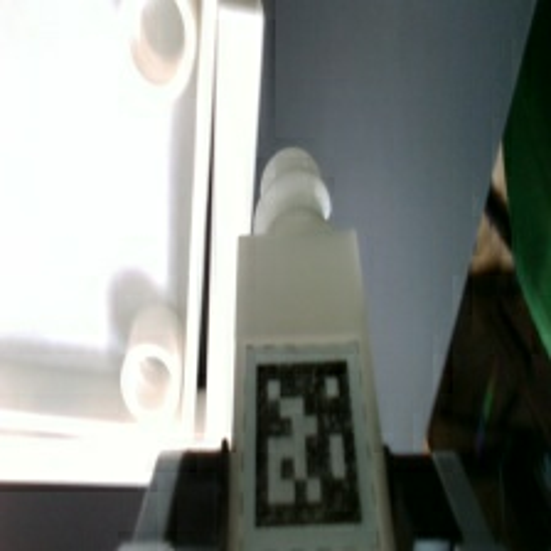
measured depth of point (x=365, y=47) ... 209 mm
camera depth of point (x=498, y=254) ... 1073 mm
est. distance point (x=414, y=424) to point (x=498, y=254) ... 919 mm
